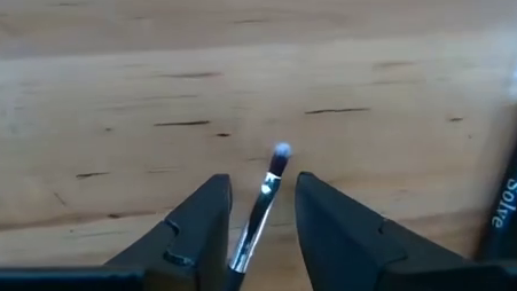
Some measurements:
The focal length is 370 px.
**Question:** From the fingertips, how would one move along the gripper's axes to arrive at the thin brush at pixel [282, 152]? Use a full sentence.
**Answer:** Getting the fingertips onto the thin brush at pixel [282, 152] requires moving 0.003 meters right, 0.011 meters up and 0.000 meters back.

